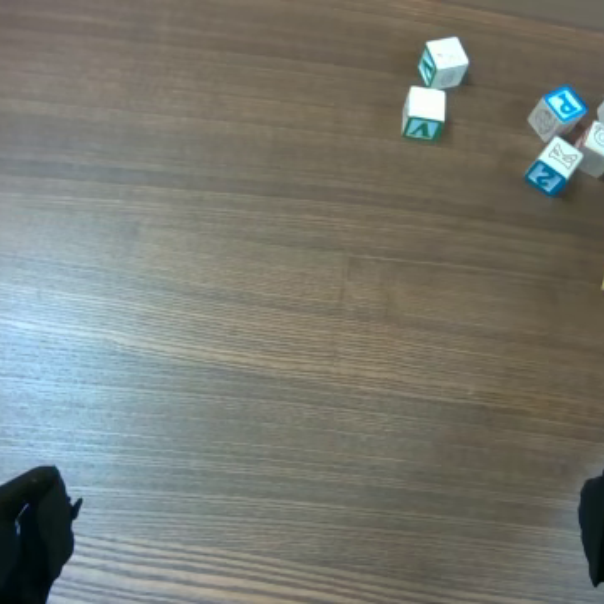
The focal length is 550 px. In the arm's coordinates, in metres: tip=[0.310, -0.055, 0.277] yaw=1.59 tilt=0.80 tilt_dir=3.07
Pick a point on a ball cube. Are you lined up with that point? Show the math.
Ball cube: at (547, 175)
Where the gripper would land if lowered straight down: (288, 496)
Gap right in the image ≈ 0.204 m
Gap up in the image ≈ 0.252 m
Image right, in the arm's axes = (cos(yaw), sin(yaw)) = (cos(1.59), sin(1.59)) = (-0.019, 1.000)
Image up, in the arm's axes = (-sin(yaw), cos(yaw)) = (-1.000, -0.019)
Move = gap right × image right + gap up × image up = 0.204 × (-0.019, 1.000) + 0.252 × (-1.000, -0.019) = (-0.256, 0.199) m
New position = tip + move = (0.310, -0.055) + (-0.256, 0.199) = (0.054, 0.144) m
Length of the move = √((-0.256)² + 0.199²) = 0.324 m
Lined up (within 0.02 m)? 0.324 ≥ 0.02, so no
